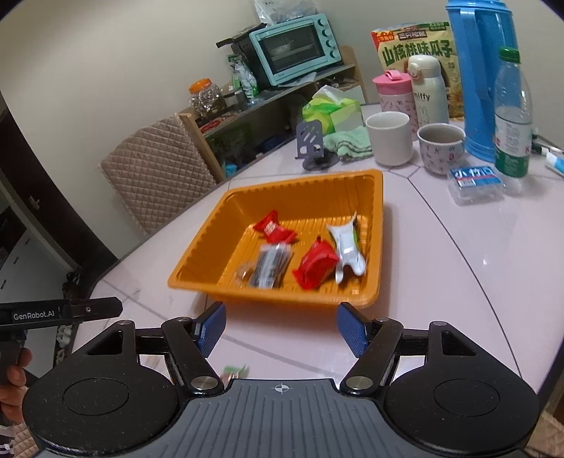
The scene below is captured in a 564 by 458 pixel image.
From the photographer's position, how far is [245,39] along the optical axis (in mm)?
930

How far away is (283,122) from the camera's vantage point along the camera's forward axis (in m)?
1.444

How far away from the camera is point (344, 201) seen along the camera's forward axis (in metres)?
0.385

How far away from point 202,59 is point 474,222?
140.1 centimetres

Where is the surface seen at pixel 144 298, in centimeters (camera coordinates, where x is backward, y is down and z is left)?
(-44.9, 10.7, 26.2)

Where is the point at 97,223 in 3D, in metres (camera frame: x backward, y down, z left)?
(-1.213, -0.111, 1.030)

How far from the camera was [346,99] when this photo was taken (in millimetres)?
559

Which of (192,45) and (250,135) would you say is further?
(250,135)

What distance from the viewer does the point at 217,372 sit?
0.294 metres

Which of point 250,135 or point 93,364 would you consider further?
point 250,135

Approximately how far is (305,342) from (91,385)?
0.262 meters

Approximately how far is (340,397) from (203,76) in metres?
1.481

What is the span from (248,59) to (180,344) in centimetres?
129.5

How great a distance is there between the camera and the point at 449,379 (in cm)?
5.1

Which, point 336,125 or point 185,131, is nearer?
point 336,125

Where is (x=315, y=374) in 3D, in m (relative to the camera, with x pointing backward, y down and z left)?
(-0.253, 0.139, -0.036)

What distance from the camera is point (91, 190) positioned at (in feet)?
3.675

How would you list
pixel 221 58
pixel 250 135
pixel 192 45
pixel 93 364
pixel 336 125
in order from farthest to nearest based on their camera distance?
pixel 250 135, pixel 221 58, pixel 192 45, pixel 336 125, pixel 93 364

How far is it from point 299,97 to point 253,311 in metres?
1.183

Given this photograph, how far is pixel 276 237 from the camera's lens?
15.39 inches

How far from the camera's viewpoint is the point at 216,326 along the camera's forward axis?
112 mm

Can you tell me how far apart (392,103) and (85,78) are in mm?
1368

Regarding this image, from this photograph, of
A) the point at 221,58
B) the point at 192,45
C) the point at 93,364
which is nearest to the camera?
the point at 93,364
